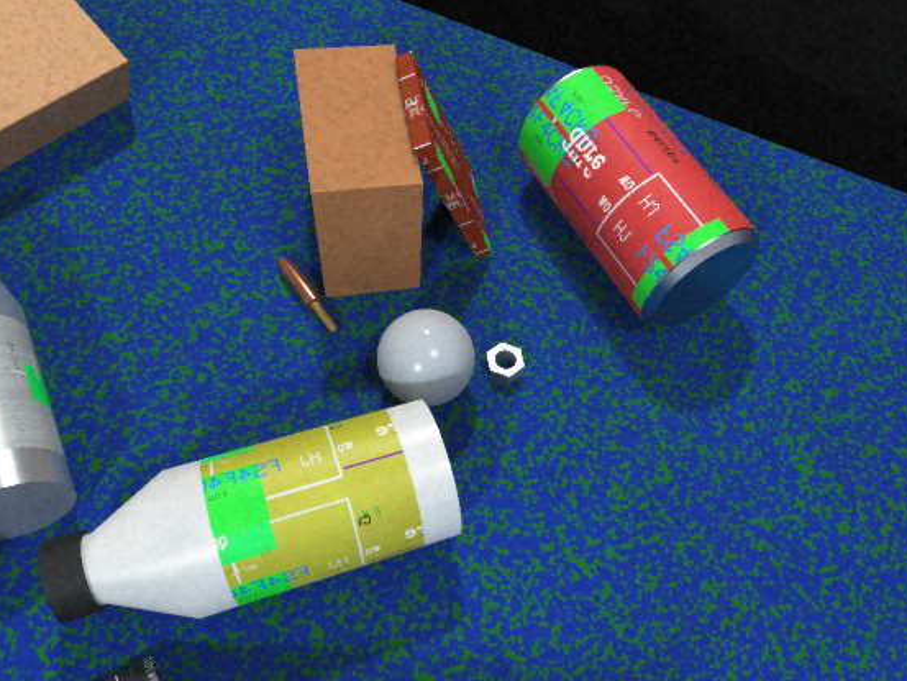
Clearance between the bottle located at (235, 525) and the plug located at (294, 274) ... 6.4 centimeters
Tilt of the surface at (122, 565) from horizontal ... 37°
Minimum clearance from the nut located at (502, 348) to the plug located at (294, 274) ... 7.1 centimeters
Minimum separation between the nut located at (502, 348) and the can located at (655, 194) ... 5.6 centimeters
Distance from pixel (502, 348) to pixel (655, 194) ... 9.8 centimeters
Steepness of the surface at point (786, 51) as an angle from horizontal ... 90°
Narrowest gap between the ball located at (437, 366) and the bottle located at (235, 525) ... 0.7 centimeters
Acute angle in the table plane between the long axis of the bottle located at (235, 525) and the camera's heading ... 67°
